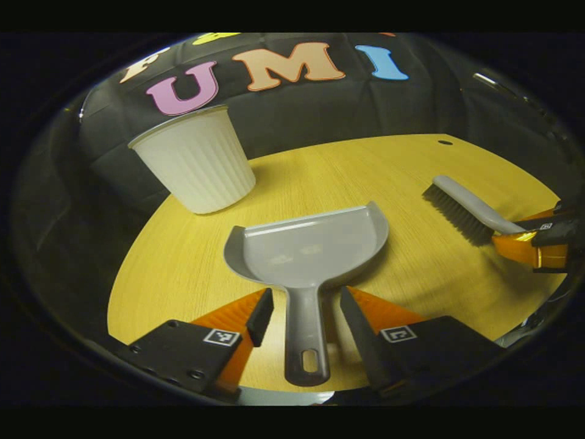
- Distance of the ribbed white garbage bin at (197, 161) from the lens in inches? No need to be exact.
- 11 in
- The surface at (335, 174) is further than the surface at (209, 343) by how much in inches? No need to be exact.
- 12 in
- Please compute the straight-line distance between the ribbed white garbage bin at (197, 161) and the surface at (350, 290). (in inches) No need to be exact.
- 11 in
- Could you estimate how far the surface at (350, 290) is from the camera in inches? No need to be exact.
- 5 in
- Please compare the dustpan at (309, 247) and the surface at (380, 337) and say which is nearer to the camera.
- the surface at (380, 337)
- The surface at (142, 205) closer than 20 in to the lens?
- no
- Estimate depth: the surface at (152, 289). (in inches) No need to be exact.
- 9 in
